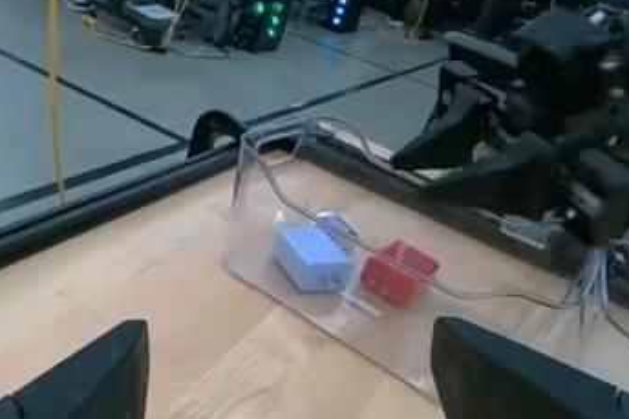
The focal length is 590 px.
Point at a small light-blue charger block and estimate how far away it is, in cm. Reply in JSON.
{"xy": [311, 257], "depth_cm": 43.1}
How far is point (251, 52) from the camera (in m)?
5.054
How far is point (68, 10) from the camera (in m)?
4.746
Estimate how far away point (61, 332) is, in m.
0.377
